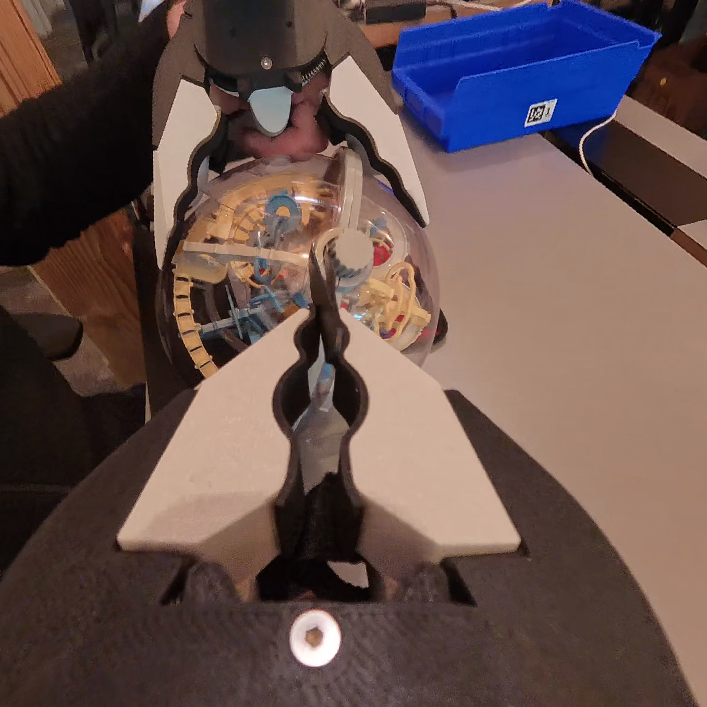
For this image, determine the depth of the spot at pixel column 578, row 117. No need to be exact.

The spot at pixel column 578, row 117 sits about 25 inches away.

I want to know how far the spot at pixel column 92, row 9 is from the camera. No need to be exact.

Approximately 67 inches.

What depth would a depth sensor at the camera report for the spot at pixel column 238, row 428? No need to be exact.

That's 3 inches.

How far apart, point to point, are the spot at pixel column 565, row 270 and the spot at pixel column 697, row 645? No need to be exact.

Around 13 inches.

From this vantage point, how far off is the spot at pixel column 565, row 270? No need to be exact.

18 inches from the camera.

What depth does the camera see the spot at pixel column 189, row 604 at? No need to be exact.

Approximately 2 inches.

